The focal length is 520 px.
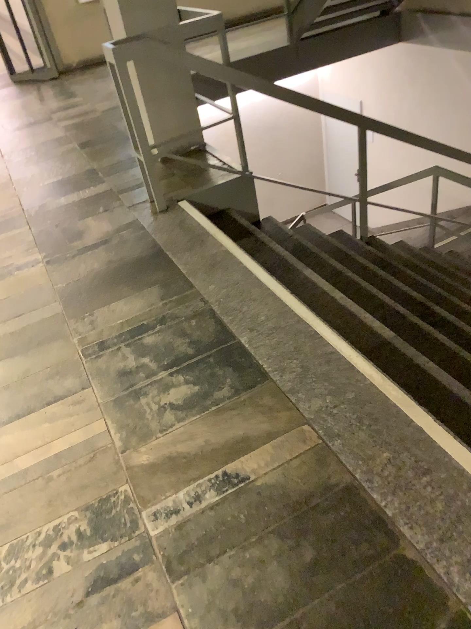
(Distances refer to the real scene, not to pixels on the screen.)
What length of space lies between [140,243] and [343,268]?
116 cm

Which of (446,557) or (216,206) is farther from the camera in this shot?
(216,206)

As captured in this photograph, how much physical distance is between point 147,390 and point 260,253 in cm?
115

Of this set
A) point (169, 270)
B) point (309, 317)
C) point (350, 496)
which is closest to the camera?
point (350, 496)

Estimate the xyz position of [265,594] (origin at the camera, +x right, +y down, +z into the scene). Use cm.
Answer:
(7, 70, 127)

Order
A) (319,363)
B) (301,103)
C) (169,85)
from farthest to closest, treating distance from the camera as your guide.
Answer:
(169,85)
(301,103)
(319,363)

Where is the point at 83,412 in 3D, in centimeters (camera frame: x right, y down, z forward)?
(-55, 38, 188)

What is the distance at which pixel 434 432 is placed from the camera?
157cm

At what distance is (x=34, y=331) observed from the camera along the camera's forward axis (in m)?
2.35

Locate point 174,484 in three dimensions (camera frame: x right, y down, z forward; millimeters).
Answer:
(-182, 531, 1571)

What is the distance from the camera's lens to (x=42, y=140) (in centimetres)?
481

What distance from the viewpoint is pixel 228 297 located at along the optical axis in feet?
7.56

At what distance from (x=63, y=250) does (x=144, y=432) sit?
1523 millimetres

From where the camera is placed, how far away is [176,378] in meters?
1.95

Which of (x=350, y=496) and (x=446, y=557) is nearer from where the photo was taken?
(x=446, y=557)

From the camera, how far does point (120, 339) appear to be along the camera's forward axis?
7.18ft

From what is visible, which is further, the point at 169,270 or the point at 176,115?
the point at 176,115

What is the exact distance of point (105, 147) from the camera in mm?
4328

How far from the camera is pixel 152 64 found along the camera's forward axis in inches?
110

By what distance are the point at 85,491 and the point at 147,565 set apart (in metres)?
0.34

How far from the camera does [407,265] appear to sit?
357 centimetres

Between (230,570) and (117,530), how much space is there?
0.35m

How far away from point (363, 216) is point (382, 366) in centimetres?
201
